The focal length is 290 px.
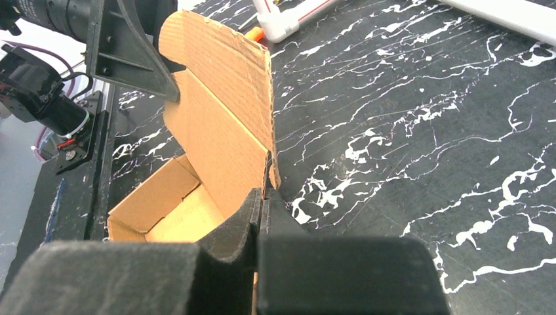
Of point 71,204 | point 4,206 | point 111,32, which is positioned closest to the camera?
point 111,32

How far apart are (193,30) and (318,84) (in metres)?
0.198

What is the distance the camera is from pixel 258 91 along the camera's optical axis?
142 millimetres

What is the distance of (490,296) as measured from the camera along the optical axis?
0.620 ft

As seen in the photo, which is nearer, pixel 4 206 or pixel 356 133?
pixel 356 133

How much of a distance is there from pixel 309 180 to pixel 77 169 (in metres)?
0.402

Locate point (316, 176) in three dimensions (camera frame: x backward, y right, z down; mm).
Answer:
(-289, 38, 17)

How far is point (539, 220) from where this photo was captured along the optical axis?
20.2 centimetres

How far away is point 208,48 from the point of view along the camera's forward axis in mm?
184

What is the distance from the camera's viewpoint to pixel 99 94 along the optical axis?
22.57 inches

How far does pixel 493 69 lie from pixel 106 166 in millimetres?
521

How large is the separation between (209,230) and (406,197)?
193 mm

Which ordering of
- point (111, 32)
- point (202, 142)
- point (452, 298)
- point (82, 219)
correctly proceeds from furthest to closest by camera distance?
point (82, 219)
point (111, 32)
point (202, 142)
point (452, 298)

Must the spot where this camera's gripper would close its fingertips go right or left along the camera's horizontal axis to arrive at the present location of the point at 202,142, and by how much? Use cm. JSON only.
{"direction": "left", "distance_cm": 5.6}

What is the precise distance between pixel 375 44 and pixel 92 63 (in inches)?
12.67

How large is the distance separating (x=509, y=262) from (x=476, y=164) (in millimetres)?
81

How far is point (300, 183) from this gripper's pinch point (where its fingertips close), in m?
0.146

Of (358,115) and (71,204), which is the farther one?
(71,204)

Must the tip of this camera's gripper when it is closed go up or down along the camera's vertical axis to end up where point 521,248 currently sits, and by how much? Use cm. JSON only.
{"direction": "down", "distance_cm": 4.4}

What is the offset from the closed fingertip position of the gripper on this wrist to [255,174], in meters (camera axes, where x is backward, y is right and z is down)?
(-0.021, -0.006, -0.009)

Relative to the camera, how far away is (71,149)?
496 millimetres

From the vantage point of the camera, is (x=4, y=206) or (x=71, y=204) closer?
(x=71, y=204)

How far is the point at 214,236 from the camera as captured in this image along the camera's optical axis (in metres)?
0.083

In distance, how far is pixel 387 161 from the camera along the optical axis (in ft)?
0.886

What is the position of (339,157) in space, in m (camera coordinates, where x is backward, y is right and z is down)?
(-0.292, 0.062, -0.003)

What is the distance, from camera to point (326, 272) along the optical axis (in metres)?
0.031

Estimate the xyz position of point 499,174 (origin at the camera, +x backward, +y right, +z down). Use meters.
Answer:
(-0.228, 0.179, 0.011)
